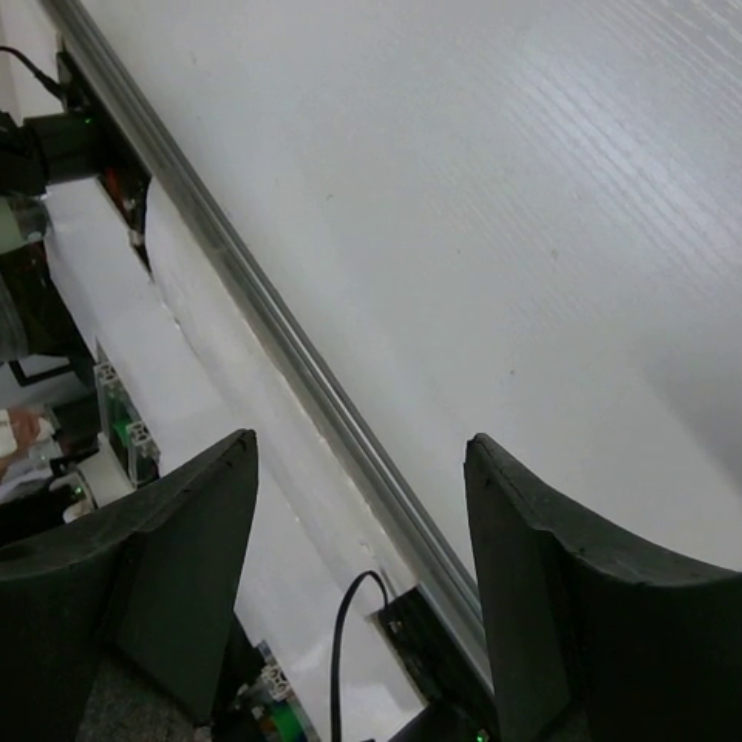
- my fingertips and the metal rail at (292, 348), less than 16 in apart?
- yep
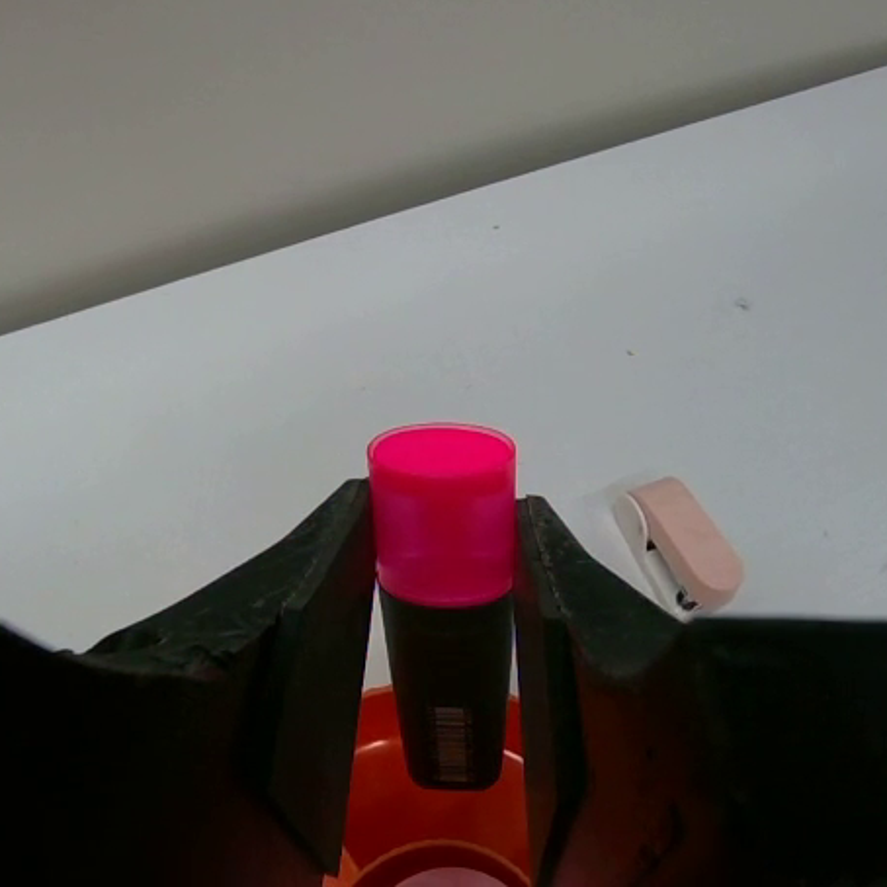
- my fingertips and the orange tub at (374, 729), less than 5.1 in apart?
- yep
